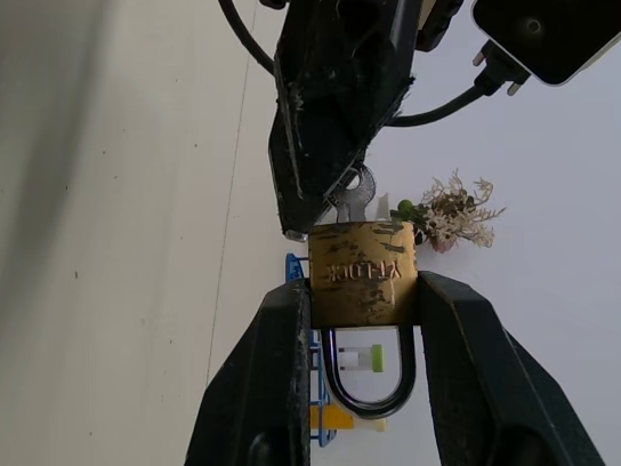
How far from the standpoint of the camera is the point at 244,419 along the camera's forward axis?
6.2cm

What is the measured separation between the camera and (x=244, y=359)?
70mm

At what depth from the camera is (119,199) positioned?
0.24 meters

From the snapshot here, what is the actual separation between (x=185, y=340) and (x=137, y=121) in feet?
0.49

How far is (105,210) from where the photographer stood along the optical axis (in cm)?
23.1

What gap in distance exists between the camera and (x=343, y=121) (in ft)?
0.29

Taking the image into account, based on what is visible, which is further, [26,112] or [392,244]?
[26,112]

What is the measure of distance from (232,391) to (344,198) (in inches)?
2.29

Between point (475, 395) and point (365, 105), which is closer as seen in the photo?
point (475, 395)

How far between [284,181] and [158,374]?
212 mm

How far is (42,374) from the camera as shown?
0.18 m

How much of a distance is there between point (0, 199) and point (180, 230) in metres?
0.15

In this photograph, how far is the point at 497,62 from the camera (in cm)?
16.4

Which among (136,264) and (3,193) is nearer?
(3,193)

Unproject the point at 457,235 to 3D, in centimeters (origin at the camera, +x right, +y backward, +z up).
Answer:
(18.7, -57.1, -0.4)

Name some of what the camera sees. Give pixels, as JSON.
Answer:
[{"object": "shackle", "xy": [370, 384]}]

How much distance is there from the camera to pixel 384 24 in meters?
0.08

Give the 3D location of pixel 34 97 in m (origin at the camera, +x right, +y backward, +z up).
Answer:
(-0.115, -0.189, 0.056)
